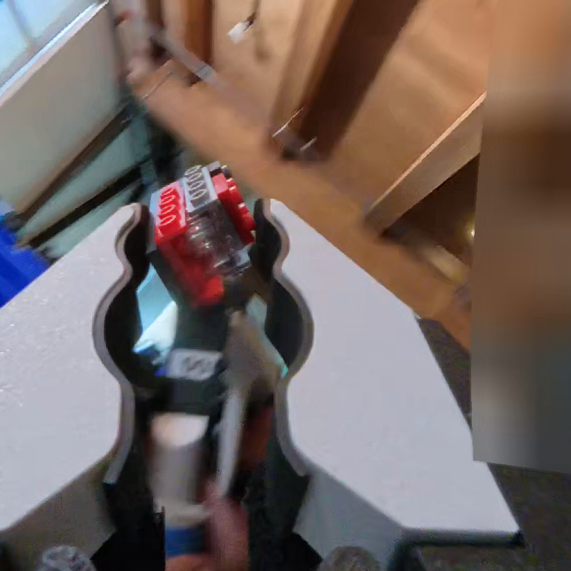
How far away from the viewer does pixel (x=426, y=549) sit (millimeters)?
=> 66
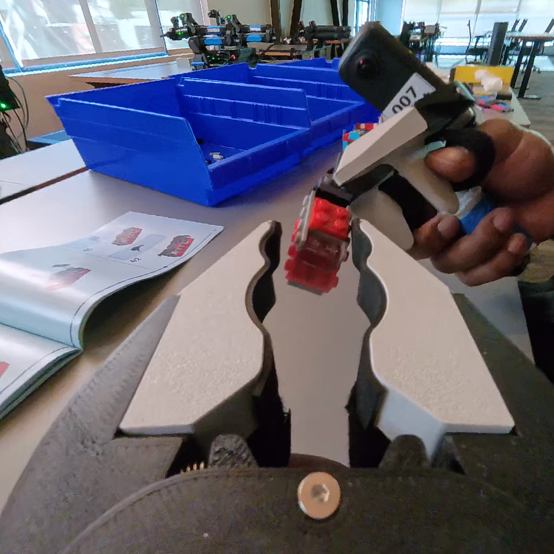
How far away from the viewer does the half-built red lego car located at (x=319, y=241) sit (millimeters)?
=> 134
